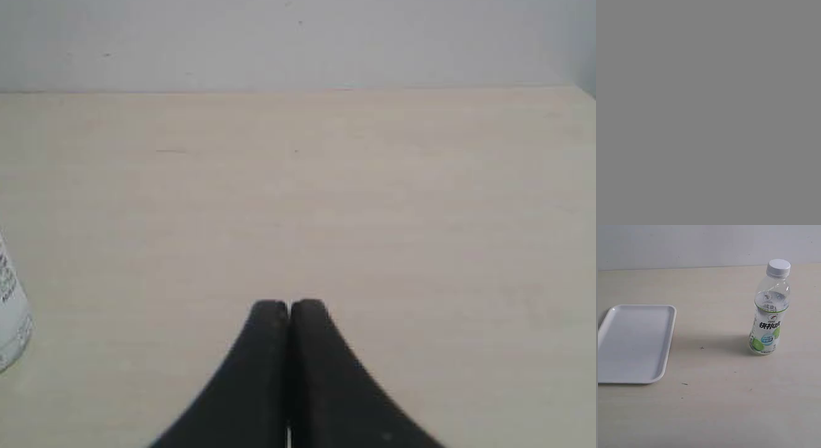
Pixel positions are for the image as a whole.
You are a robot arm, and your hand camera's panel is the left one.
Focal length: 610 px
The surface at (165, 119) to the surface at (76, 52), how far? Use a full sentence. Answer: A straight line from the surface at (165, 119) to the surface at (76, 52) would be 5.5 in long.
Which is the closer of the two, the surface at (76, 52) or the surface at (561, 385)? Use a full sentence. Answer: Of the surface at (76, 52) and the surface at (561, 385), the camera is closer to the surface at (561, 385).
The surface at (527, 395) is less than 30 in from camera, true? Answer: Yes.
